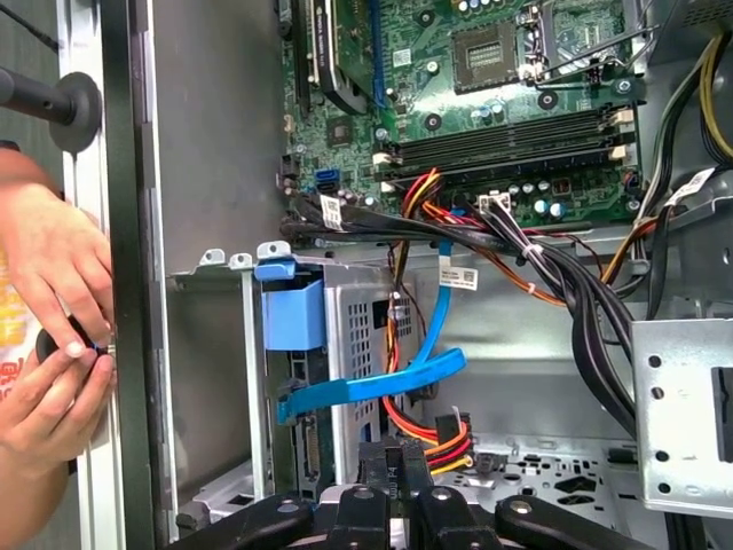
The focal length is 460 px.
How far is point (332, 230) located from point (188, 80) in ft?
0.391

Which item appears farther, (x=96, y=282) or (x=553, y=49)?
(x=96, y=282)

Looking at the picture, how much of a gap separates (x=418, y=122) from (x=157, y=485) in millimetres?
271

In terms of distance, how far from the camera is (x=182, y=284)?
9.25 inches

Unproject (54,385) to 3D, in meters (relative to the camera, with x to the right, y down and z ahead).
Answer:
(-0.278, 0.095, 0.404)

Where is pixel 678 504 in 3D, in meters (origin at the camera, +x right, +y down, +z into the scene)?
(0.099, 0.071, 0.142)

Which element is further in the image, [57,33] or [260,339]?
[57,33]

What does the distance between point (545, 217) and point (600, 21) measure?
0.123 m

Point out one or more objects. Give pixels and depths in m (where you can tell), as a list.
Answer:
- silver perforated cage (363, 332): 0.236 m
- flat blue wire (378, 384)

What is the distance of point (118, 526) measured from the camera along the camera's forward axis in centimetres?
45.9

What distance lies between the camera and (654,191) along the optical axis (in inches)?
10.22

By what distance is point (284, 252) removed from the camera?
0.197 m

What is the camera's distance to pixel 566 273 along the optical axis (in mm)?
224

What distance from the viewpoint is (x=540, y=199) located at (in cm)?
28.3

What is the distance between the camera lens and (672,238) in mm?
204

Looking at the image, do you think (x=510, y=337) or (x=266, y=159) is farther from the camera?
(x=266, y=159)

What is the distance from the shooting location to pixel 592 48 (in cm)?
26.3

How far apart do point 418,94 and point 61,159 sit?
0.413 m
